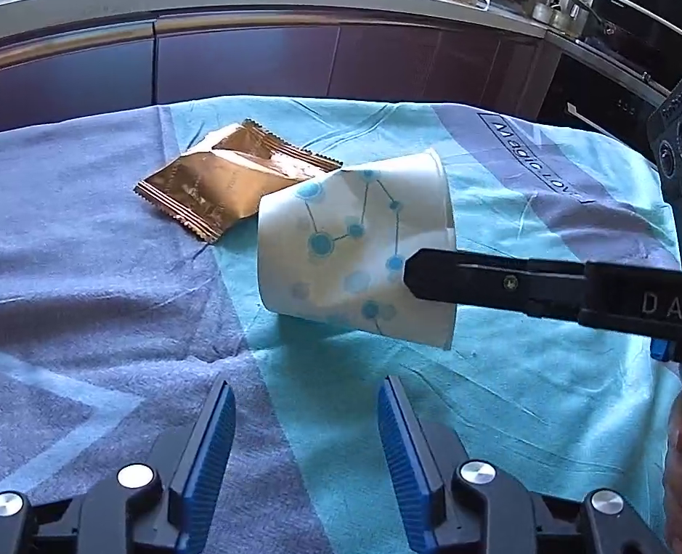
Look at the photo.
**Question:** Between the tabletop located at <27, 256> and the point at <614, 502>, what's closest to the camera?
**Answer:** the point at <614, 502>

**Question:** what depth is the cup located at <351, 243> at
Report lengths in m.
**Answer:** approximately 0.172 m

**Question:** hey which is further back, the point at <278, 367> or the point at <301, 82>
**Answer:** the point at <301, 82>

**Question:** The point at <409, 120> — depth, in m?
**Answer:** approximately 0.400 m

**Question:** The cup located at <351, 243> and the tabletop located at <27, 256>: distance, in m?
**Answer:** approximately 0.162 m

**Question:** Given the point at <264, 201> and the point at <537, 43>, return the one farther from the camera.
**Answer:** the point at <537, 43>

**Question:** distance from camera to the point at <336, 369>, in m?
**Answer:** approximately 0.188 m

